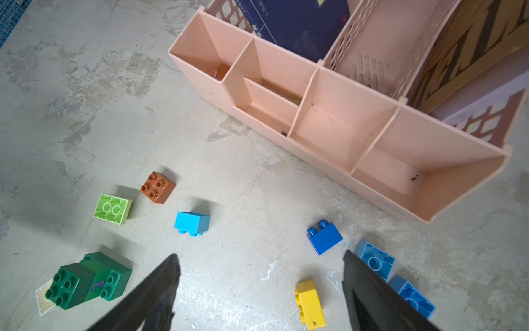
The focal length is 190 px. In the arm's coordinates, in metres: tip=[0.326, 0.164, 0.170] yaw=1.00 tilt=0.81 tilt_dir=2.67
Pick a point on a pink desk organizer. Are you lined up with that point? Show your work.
Pink desk organizer: at (343, 129)
Spot straight below the gripper: (274, 248)
Error right in the image: about 0.089 m
Error up in the image: about 0.131 m
Image right, in the arm's axes = (cos(yaw), sin(yaw)) = (cos(1.00), sin(1.00)) = (0.540, 0.841)
Image up, in the arm's axes = (-sin(yaw), cos(yaw)) = (-0.841, 0.540)
Move = error right * image right + error up * image up = 0.089 * (0.540, 0.841) + 0.131 * (-0.841, 0.540) = (-0.062, 0.146) m
Goal = tip + move = (0.326, 0.164) + (-0.062, 0.146) = (0.264, 0.310) m
Length of the move = sqrt((-0.062)^2 + 0.146^2) = 0.159 m
Lined up (within 0.02 m)? 0.159 >= 0.02, so no
